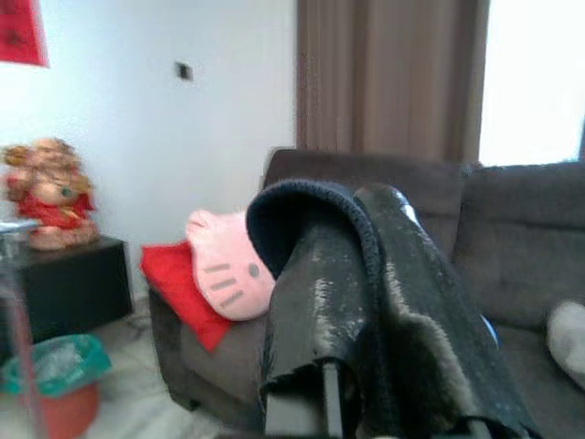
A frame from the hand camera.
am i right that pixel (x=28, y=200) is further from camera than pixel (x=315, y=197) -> Yes
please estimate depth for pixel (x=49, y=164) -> 146.3 cm
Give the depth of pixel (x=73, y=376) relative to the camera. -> 112.1 cm
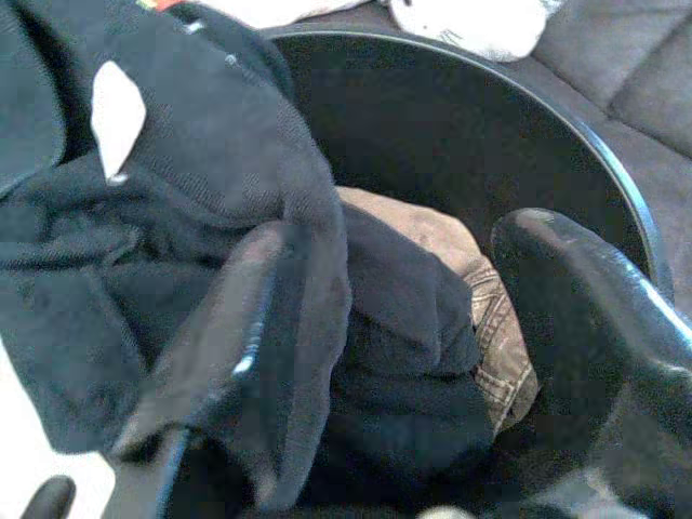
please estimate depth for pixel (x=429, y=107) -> 31.0 cm
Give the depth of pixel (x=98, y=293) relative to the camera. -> 12.4 cm
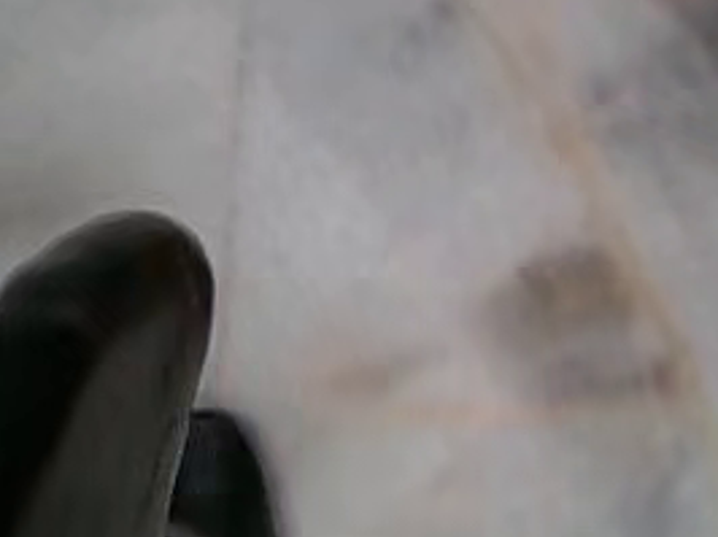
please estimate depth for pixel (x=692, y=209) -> 65.9 cm
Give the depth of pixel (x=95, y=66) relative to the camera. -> 65.3 cm
